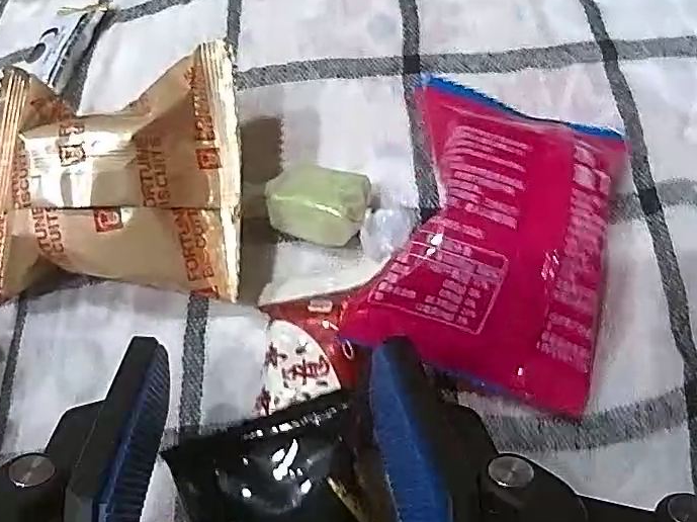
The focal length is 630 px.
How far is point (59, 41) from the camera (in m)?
0.214
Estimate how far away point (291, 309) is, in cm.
13.4
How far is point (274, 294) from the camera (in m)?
0.156
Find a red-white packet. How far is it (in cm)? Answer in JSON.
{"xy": [301, 359], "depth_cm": 12.4}
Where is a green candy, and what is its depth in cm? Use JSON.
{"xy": [317, 202], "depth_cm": 15.3}
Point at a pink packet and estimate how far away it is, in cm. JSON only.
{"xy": [514, 258], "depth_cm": 12.0}
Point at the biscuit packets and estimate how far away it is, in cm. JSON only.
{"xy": [119, 197], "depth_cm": 14.4}
